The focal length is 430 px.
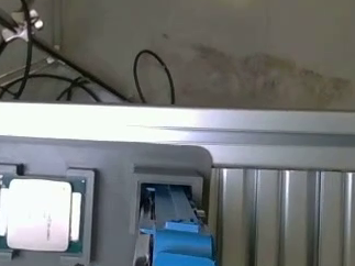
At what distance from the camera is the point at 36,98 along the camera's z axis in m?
1.062

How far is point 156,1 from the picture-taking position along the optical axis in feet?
3.646

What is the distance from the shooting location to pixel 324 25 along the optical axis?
3.759ft

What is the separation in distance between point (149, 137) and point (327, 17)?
1009mm

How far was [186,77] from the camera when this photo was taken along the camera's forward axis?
1117mm

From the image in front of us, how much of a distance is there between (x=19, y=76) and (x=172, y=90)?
37.9 cm

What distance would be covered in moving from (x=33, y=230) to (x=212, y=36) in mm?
942

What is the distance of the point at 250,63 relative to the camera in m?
1.131

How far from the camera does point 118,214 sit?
0.265 m

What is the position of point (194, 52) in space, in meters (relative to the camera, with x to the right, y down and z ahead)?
(0.044, -0.209, 1.119)

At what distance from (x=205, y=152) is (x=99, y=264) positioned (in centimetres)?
9.6

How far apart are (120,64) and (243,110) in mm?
860

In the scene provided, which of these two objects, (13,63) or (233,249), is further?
(13,63)

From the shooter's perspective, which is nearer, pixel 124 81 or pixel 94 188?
pixel 94 188

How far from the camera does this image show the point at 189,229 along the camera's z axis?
123 millimetres

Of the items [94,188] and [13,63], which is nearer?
[94,188]

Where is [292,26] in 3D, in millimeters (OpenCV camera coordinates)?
(297, -276, 1140)

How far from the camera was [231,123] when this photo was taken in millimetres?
278

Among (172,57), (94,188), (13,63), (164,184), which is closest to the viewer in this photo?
(164,184)

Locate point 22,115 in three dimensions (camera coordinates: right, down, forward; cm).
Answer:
(-9.8, -1.1, 26.7)

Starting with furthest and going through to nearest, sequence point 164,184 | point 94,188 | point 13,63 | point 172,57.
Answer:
point 172,57
point 13,63
point 94,188
point 164,184

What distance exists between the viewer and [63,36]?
108.9cm

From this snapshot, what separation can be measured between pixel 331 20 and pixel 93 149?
40.73 inches
